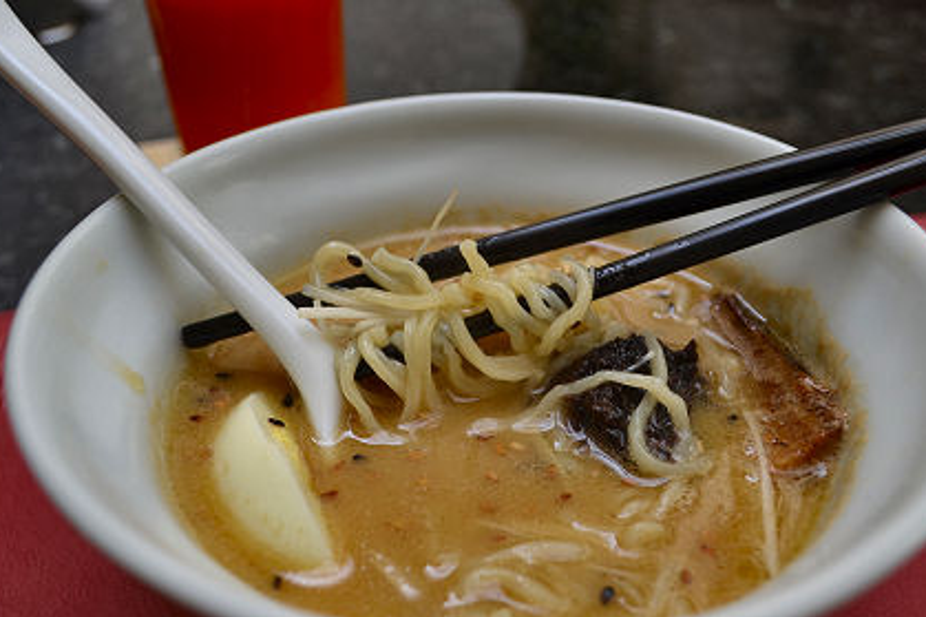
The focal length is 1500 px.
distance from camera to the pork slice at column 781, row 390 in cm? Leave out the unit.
38.4
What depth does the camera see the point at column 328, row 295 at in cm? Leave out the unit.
38.7
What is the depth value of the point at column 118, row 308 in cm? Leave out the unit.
36.3
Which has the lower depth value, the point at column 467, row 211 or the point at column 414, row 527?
point at column 414, row 527
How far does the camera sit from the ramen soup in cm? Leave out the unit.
37.1
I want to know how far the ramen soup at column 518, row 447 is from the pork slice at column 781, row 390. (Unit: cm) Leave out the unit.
7.1
